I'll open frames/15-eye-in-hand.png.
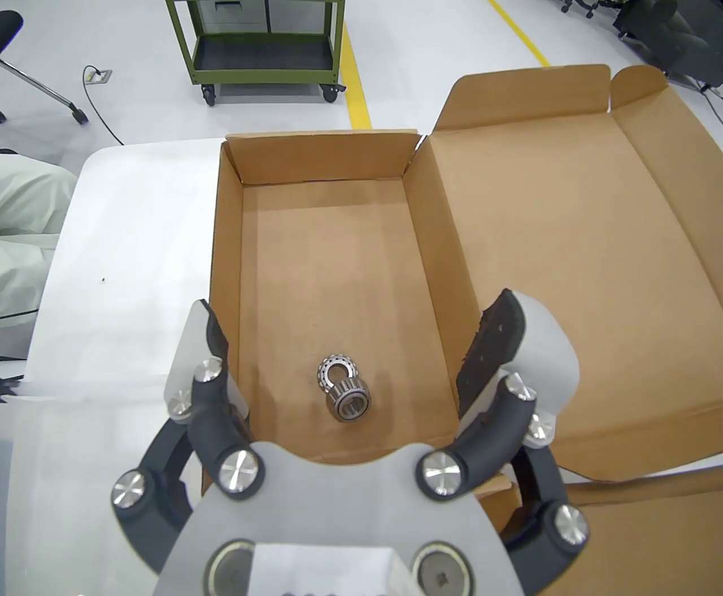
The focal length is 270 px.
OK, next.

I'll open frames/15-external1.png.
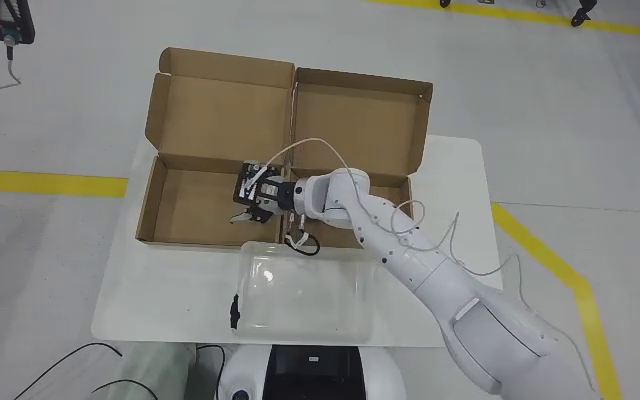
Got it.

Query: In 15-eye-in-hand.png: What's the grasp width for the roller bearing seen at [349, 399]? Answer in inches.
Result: My estimate is 1.4 inches.
